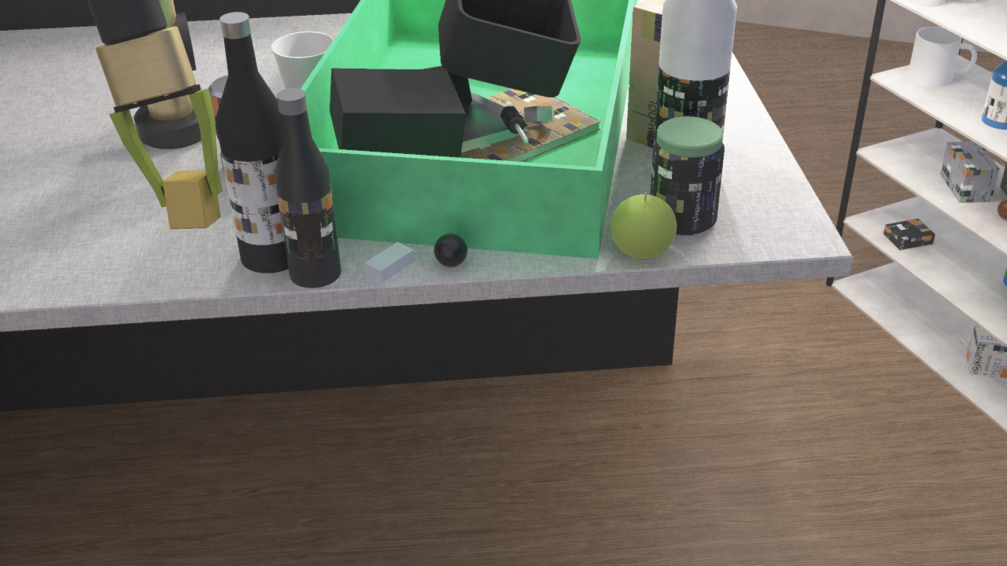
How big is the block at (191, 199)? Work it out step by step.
Actual size ≈ 5.9 cm
Opposite edges: (187, 171), (196, 228)
Size in the image = √((196 − 187)² + (228 − 171)²) = 58 px
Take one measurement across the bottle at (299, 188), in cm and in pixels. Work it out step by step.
Actual size ≈ 5.9 cm
Opposite edges: (277, 191), (331, 184)
Size in the image = √((331 − 277)² + (191 − 184)²) = 54 px
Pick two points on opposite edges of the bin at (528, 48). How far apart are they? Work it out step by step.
Actual size ≈ 17.5 cm
Opposite edges: (440, 48), (577, 48)
Size in the image = 577 − 440 = 137 px
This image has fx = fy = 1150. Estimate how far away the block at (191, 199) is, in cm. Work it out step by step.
Depth = focal length × actual size ÷ size in the image = 1150 × 5.9 ÷ 58 = 117.0 cm
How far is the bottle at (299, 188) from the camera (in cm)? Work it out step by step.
Depth = focal length × actual size ÷ size in the image = 1150 × 5.9 ÷ 54 = 125.6 cm
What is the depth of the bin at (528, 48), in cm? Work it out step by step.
Depth = focal length × actual size ÷ size in the image = 1150 × 17.5 ÷ 137 = 146.9 cm
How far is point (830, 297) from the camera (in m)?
2.690
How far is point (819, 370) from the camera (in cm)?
247.9
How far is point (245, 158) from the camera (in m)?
1.262
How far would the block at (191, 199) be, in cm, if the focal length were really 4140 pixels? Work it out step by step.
Depth = focal length × actual size ÷ size in the image = 4140 × 5.9 ÷ 58 = 421.1 cm
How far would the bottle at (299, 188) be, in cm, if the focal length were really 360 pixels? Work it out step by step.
Depth = focal length × actual size ÷ size in the image = 360 × 5.9 ÷ 54 = 39.3 cm
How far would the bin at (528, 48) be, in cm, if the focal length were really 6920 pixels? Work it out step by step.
Depth = focal length × actual size ÷ size in the image = 6920 × 17.5 ÷ 137 = 883.9 cm
